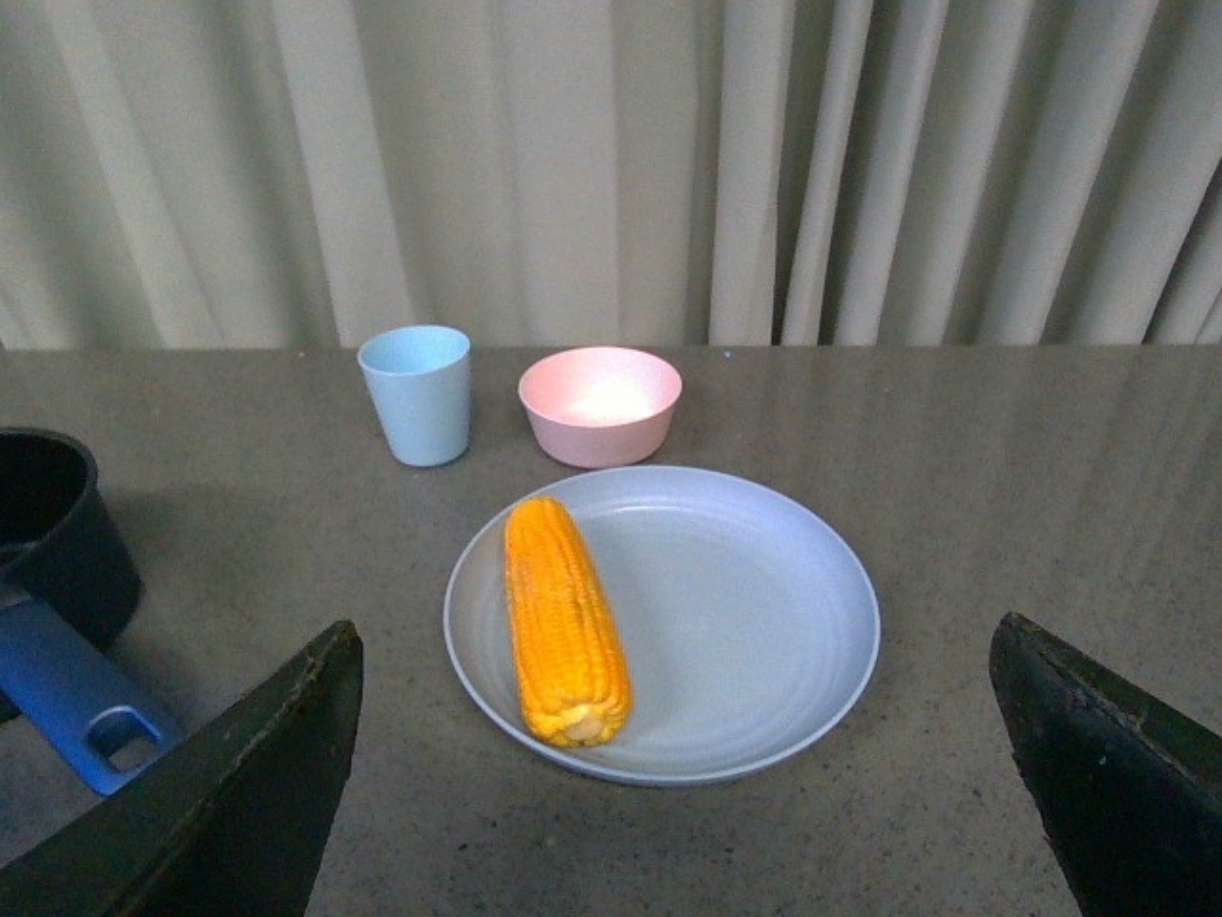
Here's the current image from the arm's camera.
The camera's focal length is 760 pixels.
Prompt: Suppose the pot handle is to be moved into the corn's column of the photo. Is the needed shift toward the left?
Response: no

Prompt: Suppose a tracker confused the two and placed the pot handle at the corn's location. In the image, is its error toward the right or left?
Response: right

